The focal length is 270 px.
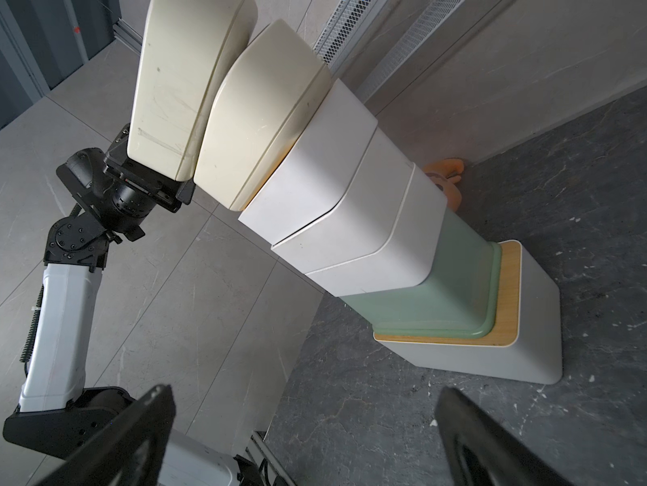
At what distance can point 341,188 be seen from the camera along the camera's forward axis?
244 millimetres

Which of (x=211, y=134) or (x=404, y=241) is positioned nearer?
(x=211, y=134)

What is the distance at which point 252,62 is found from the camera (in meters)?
0.208

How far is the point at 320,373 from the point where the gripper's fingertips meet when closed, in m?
0.628

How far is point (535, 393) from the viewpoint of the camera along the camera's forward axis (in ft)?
1.070

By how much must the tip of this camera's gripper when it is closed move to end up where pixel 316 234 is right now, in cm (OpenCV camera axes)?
(-0.3, -5.9, 18.7)

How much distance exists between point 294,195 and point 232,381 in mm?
699

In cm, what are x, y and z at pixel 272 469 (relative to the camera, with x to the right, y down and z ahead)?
(-11.5, 47.3, 60.2)

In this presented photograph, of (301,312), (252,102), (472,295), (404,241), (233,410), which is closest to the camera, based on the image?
(252,102)

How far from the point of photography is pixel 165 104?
252mm

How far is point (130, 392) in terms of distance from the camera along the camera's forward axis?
64.3 cm

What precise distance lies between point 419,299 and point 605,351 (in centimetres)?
19.4

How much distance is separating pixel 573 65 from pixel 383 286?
1.596ft

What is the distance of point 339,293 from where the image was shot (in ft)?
1.251

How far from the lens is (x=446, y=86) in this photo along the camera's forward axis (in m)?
0.567

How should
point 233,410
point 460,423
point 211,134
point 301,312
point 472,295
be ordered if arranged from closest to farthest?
point 460,423 < point 211,134 < point 472,295 < point 233,410 < point 301,312

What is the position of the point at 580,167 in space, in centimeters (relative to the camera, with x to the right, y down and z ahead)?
(38.7, -10.7, 43.4)

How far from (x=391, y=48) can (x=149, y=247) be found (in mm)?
733

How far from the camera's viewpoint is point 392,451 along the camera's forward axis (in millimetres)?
419

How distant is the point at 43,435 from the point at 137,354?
0.372 m

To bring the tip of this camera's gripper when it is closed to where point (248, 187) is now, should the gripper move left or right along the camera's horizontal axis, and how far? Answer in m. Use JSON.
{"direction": "left", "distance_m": 0.075}

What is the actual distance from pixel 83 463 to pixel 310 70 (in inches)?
10.23

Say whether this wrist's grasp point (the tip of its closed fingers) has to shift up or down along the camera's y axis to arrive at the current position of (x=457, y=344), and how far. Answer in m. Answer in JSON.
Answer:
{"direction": "down", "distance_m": 0.060}

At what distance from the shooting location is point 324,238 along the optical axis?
0.922 feet

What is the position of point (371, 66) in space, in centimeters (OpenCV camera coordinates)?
(9.9, -34.8, 58.3)

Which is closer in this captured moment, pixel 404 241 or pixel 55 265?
pixel 404 241

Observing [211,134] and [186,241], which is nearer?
[211,134]
